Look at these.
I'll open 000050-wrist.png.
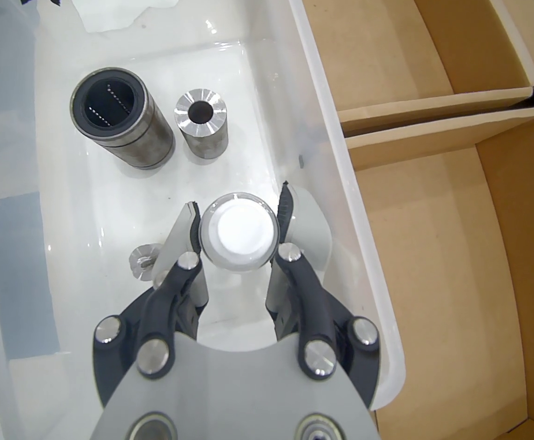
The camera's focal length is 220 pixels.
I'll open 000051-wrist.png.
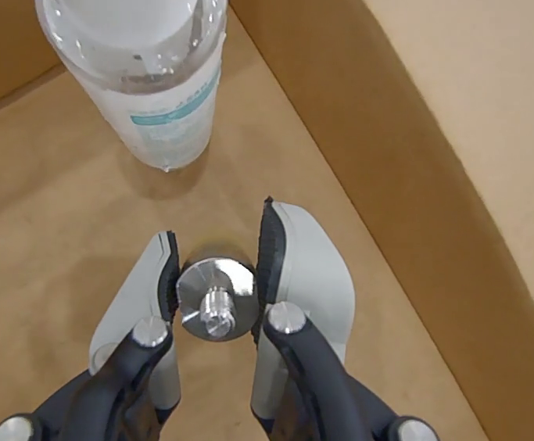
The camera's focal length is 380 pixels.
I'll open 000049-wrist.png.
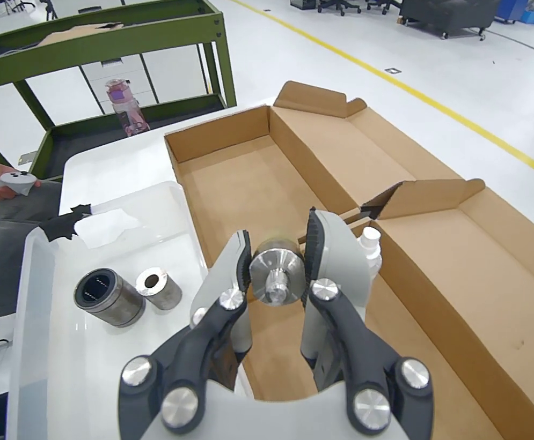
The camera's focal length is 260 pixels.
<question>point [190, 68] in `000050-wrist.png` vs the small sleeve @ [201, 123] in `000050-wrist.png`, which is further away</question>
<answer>Point [190, 68] in `000050-wrist.png`, it's more distant.</answer>
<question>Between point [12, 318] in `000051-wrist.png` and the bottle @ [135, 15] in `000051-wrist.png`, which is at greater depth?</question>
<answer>Point [12, 318] in `000051-wrist.png`, by depth.</answer>
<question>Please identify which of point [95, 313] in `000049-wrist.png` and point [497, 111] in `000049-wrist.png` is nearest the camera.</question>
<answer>It looks like point [95, 313] in `000049-wrist.png` is nearer.</answer>
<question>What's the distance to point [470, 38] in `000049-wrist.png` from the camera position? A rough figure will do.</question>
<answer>Estimated at 276 centimetres.</answer>
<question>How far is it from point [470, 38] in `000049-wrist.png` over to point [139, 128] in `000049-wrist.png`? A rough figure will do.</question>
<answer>388 centimetres or so.</answer>
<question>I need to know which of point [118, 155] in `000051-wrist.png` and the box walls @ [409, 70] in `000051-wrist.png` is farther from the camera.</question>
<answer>Point [118, 155] in `000051-wrist.png` is further away.</answer>
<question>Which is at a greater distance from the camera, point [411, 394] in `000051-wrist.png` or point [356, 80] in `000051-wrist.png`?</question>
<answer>Point [411, 394] in `000051-wrist.png`.</answer>
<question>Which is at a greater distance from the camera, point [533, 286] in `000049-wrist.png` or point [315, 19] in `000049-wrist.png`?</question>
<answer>Point [315, 19] in `000049-wrist.png` is more distant.</answer>
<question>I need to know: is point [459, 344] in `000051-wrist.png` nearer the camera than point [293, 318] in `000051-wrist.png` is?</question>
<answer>no</answer>
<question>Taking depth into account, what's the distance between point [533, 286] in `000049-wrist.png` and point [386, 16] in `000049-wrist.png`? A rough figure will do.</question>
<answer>Estimated: 442 centimetres.</answer>
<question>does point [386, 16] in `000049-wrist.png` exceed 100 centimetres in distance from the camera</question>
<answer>yes</answer>
